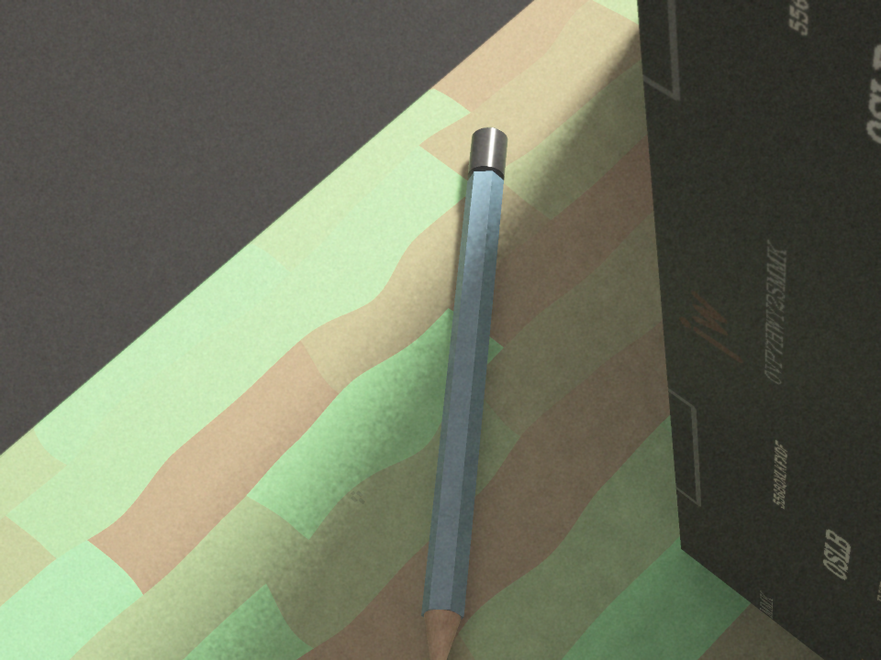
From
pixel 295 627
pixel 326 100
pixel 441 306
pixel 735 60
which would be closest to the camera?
pixel 735 60

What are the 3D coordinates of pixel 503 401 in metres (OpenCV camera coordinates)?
(0.012, 0.014, 0.316)

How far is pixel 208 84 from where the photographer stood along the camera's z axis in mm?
1337

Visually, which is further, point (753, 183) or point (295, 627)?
point (295, 627)

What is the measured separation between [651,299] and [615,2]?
0.266 feet

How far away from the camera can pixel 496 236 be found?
33.1 centimetres

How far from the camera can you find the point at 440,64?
4.291 ft

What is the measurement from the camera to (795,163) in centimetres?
17.2

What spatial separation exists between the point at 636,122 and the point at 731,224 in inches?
6.23

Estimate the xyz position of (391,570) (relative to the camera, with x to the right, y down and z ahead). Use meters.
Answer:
(-0.009, 0.045, 0.300)

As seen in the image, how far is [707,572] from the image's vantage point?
29.0cm

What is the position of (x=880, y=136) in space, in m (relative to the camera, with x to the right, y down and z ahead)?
(0.043, -0.019, 0.157)

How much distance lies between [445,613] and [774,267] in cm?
11.8

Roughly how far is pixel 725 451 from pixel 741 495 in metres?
0.012

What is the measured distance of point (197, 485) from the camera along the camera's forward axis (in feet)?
1.039

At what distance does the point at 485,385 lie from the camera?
0.318 meters

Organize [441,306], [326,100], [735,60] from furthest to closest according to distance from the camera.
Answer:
[326,100] > [441,306] > [735,60]

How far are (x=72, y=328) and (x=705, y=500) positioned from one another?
101.5cm

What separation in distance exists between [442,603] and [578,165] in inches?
4.14

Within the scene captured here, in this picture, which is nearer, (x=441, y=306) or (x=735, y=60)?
(x=735, y=60)

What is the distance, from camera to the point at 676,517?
0.297 meters

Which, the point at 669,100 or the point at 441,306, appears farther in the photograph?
the point at 441,306

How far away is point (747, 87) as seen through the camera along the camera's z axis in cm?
16.9
